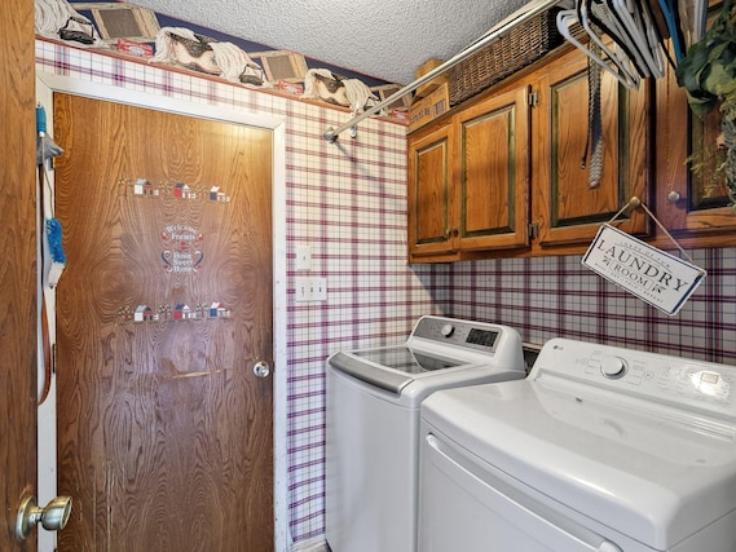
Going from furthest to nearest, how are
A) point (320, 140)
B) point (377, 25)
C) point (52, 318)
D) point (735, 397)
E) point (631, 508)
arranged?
point (320, 140)
point (377, 25)
point (52, 318)
point (735, 397)
point (631, 508)

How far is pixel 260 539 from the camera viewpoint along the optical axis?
1.67m

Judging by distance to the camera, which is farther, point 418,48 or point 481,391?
point 418,48

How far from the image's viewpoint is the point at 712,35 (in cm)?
75

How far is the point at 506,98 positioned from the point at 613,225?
2.16ft

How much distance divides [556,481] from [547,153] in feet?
3.46

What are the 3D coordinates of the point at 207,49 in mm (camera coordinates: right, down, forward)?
(-695, -982, 1581)

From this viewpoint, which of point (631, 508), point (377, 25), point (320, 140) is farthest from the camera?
point (320, 140)

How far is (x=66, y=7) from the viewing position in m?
1.34

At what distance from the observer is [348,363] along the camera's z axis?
1592mm

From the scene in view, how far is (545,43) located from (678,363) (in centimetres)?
112

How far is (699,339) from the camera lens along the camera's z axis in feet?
4.04

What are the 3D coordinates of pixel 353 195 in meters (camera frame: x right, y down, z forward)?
(-0.08, -0.43, 1.94)

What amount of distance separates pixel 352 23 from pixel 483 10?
1.75 ft

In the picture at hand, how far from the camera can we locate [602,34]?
3.71 ft

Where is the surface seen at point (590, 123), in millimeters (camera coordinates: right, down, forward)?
(703, -483, 1150)

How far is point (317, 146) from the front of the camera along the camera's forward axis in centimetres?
184

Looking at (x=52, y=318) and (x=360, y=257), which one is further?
(x=360, y=257)

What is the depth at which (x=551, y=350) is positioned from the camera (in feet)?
4.32

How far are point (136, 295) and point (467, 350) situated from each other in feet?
4.58

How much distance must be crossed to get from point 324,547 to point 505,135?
2.08 m

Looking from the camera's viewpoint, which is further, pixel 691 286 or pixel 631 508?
pixel 691 286

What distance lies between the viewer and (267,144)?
1701 mm
